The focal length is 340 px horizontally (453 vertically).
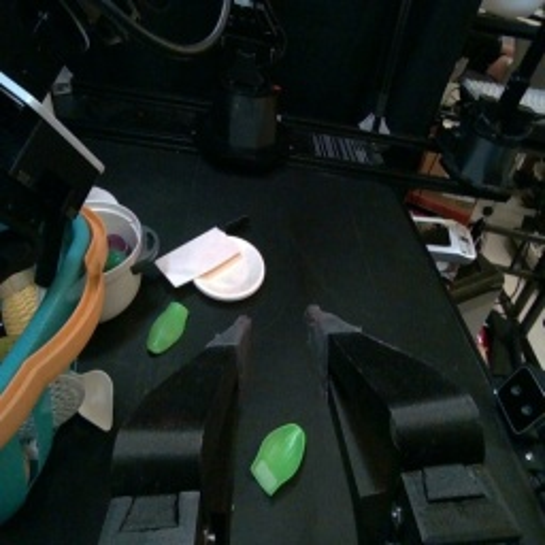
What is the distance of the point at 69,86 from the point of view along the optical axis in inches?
28.41

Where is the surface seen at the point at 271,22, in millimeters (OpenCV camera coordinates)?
(-4, -309, 540)

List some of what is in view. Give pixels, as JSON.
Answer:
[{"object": "white plate", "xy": [245, 277]}]

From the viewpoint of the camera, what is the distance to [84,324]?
218 millimetres

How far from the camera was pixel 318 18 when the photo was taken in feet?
2.37

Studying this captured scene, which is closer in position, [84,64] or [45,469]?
[45,469]

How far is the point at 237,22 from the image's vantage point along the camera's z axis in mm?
545

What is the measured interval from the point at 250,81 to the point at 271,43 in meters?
0.06

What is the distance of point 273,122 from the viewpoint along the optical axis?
0.64 m

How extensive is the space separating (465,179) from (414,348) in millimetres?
387

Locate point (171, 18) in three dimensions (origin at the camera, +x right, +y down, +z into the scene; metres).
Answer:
(-0.221, -0.418, 0.716)

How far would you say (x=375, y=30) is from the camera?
737 millimetres

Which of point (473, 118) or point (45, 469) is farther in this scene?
point (473, 118)

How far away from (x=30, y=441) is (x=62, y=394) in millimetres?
35

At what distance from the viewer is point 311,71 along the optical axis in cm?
77.1

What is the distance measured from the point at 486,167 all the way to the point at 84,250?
0.70 meters

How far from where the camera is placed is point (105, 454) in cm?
29.6
